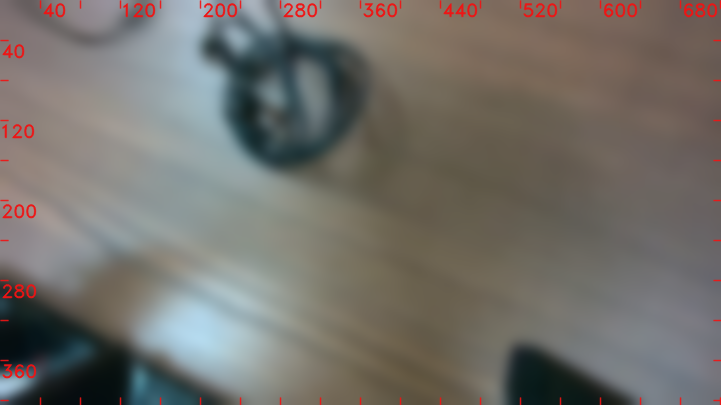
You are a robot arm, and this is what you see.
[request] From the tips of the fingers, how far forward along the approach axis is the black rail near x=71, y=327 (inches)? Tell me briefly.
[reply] Roughly 9.9 inches.
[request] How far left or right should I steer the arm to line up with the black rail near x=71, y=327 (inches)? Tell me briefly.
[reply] Something like 10.5 inches left.
